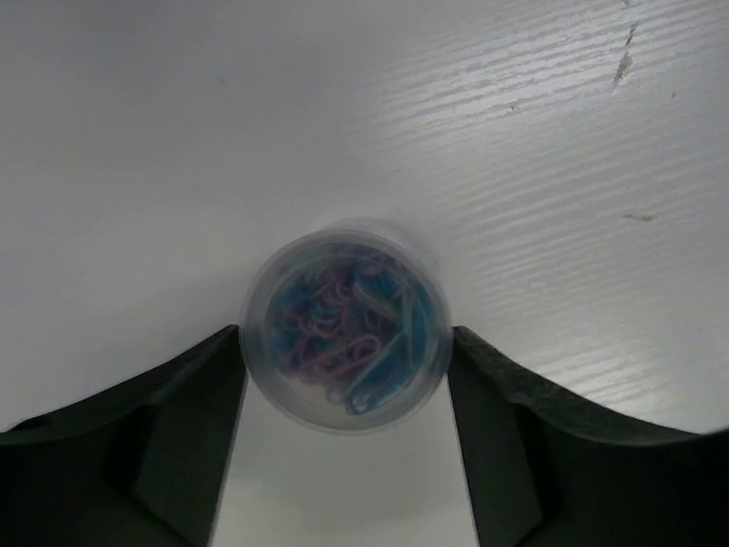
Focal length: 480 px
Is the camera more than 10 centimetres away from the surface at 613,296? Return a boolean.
true

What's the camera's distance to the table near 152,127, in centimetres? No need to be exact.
around 18 centimetres

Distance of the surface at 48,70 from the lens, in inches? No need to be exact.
around 7 inches

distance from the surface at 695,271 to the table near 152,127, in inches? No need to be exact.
around 8 inches

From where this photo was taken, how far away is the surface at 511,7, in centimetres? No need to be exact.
around 16 centimetres

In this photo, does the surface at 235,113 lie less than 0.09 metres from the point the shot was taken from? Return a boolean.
false

